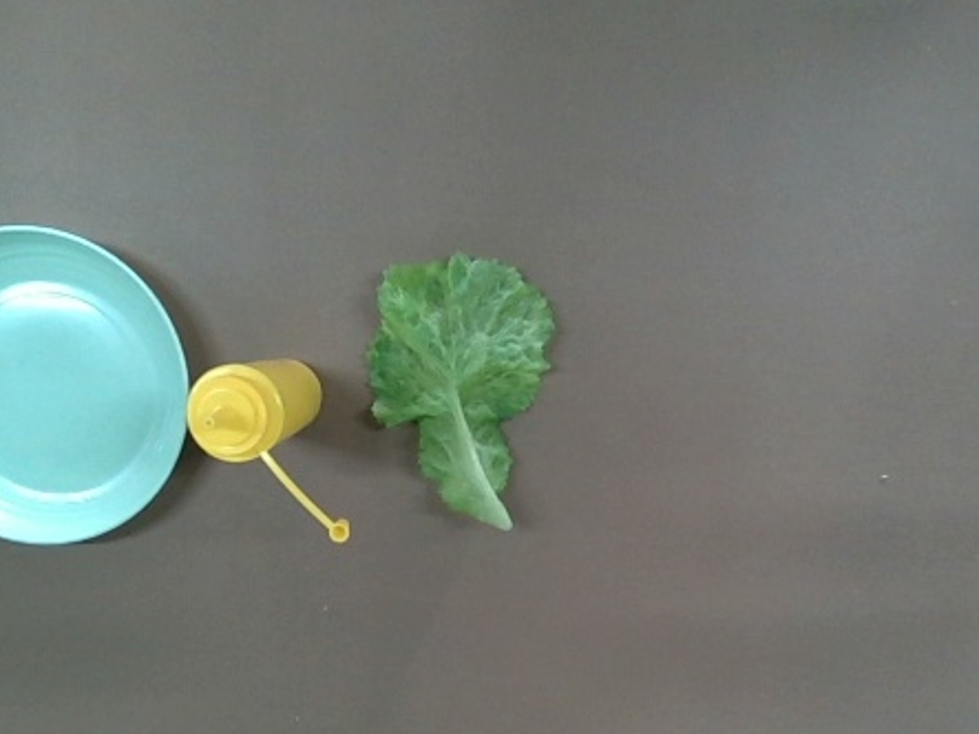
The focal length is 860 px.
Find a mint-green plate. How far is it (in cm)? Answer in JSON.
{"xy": [32, 385], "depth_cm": 55.0}
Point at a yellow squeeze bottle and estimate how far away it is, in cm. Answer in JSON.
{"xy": [253, 405], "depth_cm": 40.4}
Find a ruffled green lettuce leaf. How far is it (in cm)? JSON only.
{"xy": [462, 368], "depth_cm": 52.7}
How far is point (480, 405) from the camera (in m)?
0.538
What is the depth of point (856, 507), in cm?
55.9
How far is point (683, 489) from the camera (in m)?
0.560
